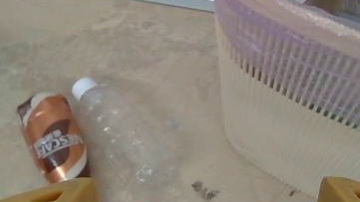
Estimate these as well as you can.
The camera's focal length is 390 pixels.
In the pointing direction, the distance still to close between the jaws and the beige bin at pixel x=327, y=77 is 13.5 centimeters.
The lateral offset of the beige bin at pixel x=327, y=77 from the gripper fingertips is 7.1 centimeters right.
